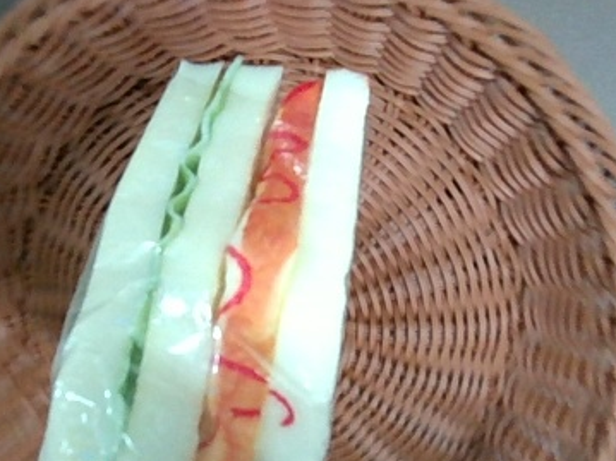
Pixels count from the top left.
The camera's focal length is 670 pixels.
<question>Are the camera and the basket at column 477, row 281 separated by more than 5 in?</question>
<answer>yes</answer>
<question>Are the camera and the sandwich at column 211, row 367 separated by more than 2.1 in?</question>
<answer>yes</answer>
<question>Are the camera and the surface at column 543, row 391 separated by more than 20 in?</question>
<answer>no</answer>
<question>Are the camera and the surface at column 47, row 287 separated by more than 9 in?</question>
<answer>yes</answer>
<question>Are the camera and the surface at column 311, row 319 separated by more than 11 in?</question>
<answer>no</answer>
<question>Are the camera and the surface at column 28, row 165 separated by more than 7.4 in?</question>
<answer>yes</answer>
